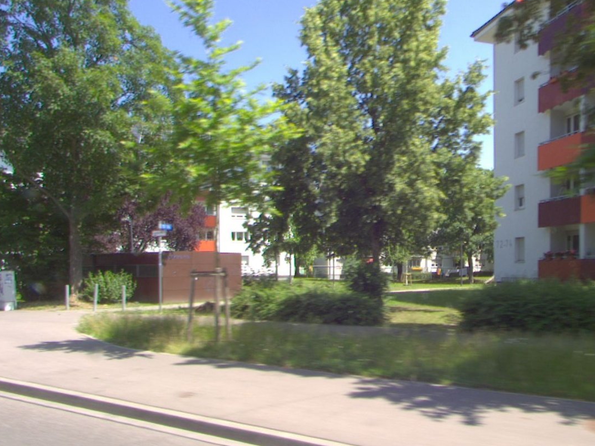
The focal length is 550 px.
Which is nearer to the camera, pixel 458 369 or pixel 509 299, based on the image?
pixel 458 369

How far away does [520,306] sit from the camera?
10414 millimetres

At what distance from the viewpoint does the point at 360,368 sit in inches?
283

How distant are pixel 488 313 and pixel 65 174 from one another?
17.8 meters

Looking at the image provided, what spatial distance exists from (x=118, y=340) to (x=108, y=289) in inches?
511

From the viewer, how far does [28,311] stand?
19.9 metres

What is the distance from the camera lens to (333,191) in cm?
1587

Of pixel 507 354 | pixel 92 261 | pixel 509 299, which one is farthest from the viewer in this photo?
pixel 92 261

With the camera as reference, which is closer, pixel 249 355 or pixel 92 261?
pixel 249 355

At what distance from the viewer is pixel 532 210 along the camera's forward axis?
2626 cm

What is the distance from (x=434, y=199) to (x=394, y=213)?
195 centimetres

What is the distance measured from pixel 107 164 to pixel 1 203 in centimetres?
455

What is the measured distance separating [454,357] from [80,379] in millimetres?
4964

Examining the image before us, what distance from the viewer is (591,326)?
966cm

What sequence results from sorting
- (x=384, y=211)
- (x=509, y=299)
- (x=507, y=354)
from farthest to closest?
(x=384, y=211) > (x=509, y=299) > (x=507, y=354)

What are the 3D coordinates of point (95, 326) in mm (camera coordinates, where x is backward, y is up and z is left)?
(-12801, -2264, 4479)

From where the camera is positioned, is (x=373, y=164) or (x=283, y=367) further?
(x=373, y=164)

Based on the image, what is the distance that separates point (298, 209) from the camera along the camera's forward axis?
19207 millimetres

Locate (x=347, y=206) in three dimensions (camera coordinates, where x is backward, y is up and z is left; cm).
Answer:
(-1709, 49, -159)

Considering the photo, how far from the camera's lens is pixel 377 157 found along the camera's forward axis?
15.8m

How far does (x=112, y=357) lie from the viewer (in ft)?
30.0

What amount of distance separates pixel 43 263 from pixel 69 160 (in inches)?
161

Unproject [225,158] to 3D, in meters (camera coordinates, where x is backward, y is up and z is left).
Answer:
(-9.68, 1.05, 1.18)
